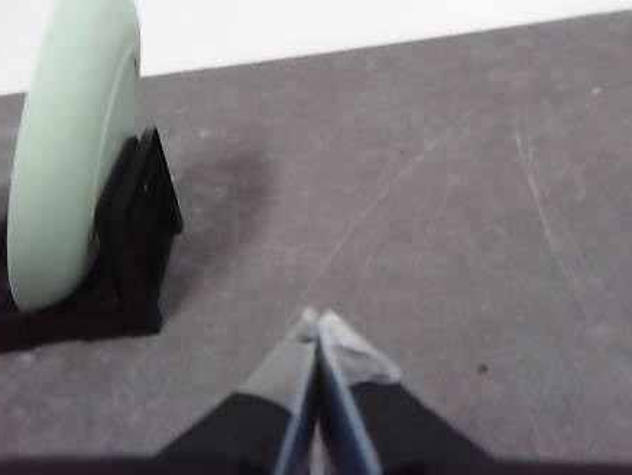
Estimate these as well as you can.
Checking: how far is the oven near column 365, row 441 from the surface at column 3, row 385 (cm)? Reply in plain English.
I can't see the oven here.

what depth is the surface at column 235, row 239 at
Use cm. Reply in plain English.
Somewhere near 44.9cm.

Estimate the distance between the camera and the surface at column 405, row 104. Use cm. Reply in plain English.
It's 60.4cm away.

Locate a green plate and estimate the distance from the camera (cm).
column 68, row 136, 28.5cm

